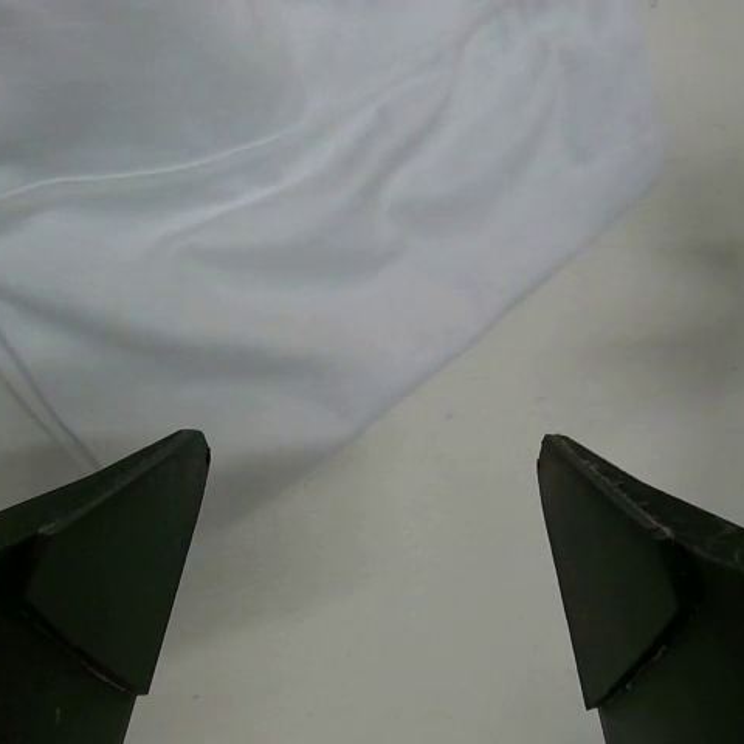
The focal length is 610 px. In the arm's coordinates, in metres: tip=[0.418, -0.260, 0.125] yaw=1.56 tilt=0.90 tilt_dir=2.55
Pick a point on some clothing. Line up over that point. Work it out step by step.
Clothing: pixel (265, 217)
Going straight down, the gripper lands at: (215, 379)
Offset right in the image: about 0.022 m
Offset up in the image: about 0.063 m
Image right, in the arm's axes = (cos(yaw), sin(yaw)) = (cos(1.56), sin(1.56)) = (0.011, 1.000)
Image up, in the arm's axes = (-sin(yaw), cos(yaw)) = (-1.000, 0.011)
Move = offset right * image right + offset up * image up = 0.022 * (0.011, 1.000) + 0.063 * (-1.000, 0.011) = (-0.063, 0.023) m
New position = tip + move = (0.418, -0.260) + (-0.063, 0.023) = (0.355, -0.237) m
Distance to move = sqrt((-0.063)^2 + 0.023^2) = 0.067 m
Lined up before moving (within 0.02 m)? 0.067 >= 0.02, so no
